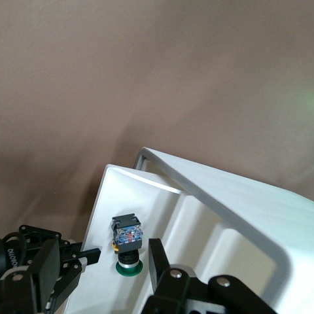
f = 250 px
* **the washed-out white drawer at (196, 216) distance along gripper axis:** 12 cm
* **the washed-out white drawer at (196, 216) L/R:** Right
